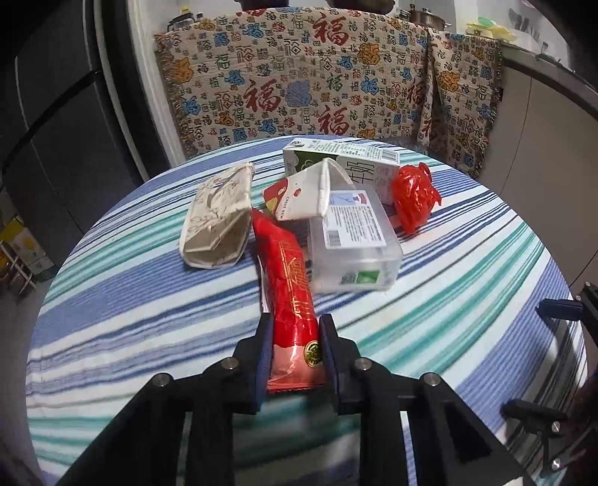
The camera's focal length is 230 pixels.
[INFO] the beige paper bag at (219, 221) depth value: 15 cm.
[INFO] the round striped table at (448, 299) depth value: 14 cm.
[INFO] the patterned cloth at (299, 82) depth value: 56 cm.
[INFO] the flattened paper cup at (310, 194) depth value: 15 cm.
